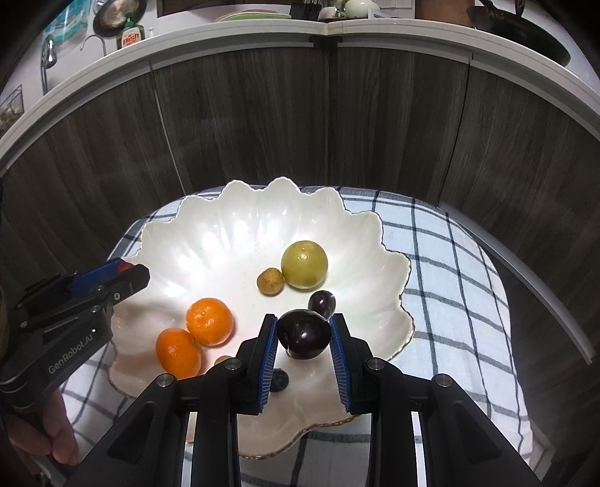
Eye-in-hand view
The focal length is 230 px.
Which side of the checked cloth located at (442, 285) do I nudge, right or left, so it ends up farther from the middle of the image?
A: left
B: right
=> A
If the yellow-green round fruit located at (304, 264) were picked up and set down right beside the dark plum, would it have moved mostly toward the camera or away from the camera?
A: away from the camera
B: toward the camera
=> B
